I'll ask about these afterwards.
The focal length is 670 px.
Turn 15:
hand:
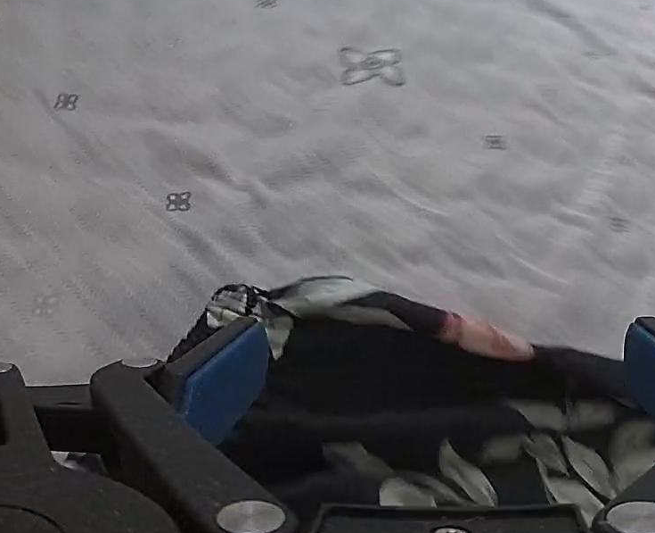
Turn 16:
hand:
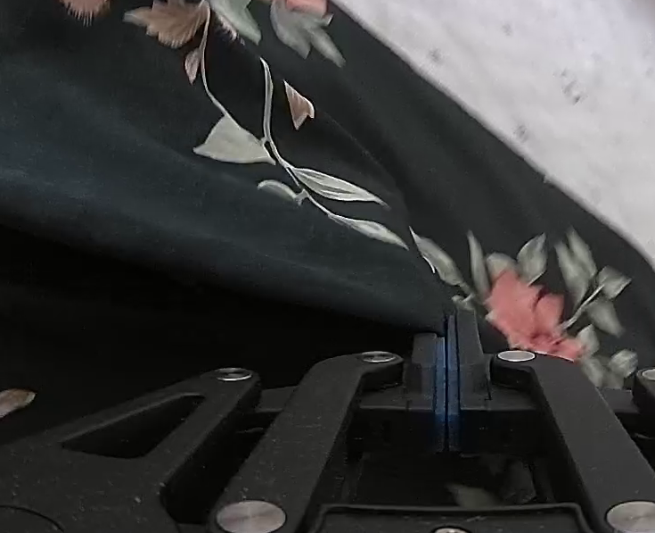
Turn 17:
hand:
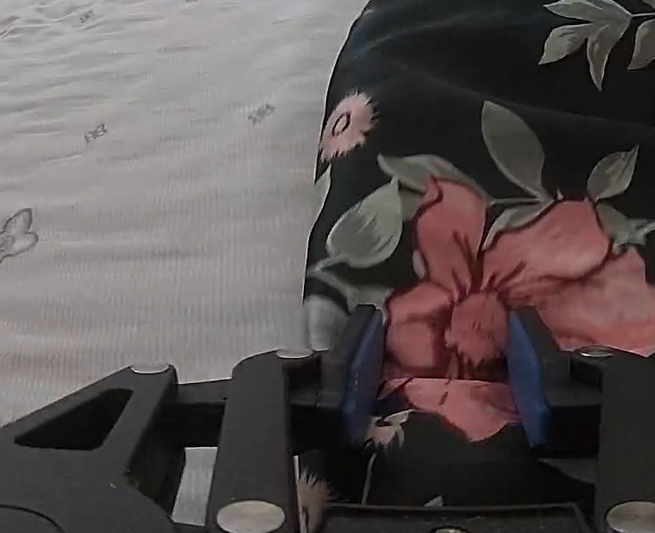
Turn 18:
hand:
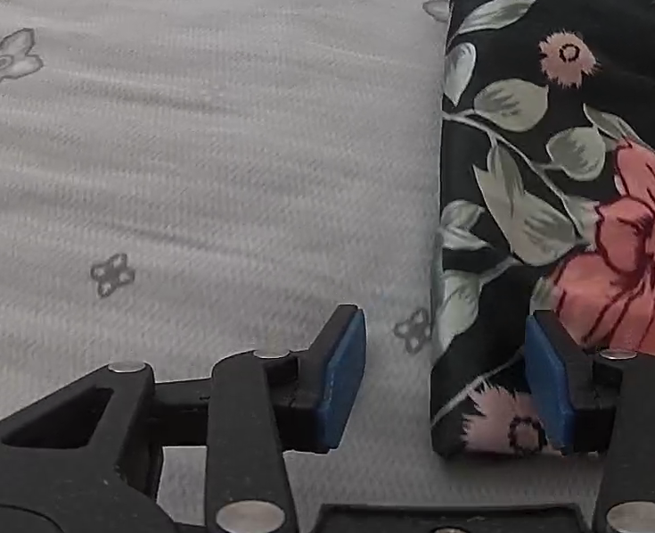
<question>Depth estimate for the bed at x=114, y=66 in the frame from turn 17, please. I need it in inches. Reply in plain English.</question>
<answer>I'd estimate 13.8 inches.</answer>
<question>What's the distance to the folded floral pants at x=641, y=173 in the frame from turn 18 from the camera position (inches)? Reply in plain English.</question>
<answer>Approximately 7.9 inches.</answer>
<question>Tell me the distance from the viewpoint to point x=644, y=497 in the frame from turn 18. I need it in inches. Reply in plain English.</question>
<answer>It's 2.5 inches away.</answer>
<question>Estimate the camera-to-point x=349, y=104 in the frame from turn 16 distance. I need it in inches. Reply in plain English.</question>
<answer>10.7 inches, roughly.</answer>
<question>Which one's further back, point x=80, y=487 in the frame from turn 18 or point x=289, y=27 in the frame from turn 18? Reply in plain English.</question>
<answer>Probably point x=289, y=27 in the frame from turn 18.</answer>
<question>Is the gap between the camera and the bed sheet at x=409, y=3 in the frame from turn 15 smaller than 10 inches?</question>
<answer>no</answer>
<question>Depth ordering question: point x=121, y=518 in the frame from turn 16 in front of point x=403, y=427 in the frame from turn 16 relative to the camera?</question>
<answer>yes</answer>
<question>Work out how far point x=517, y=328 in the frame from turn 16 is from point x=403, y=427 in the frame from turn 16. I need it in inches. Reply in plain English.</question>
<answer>Roughly 8.3 inches.</answer>
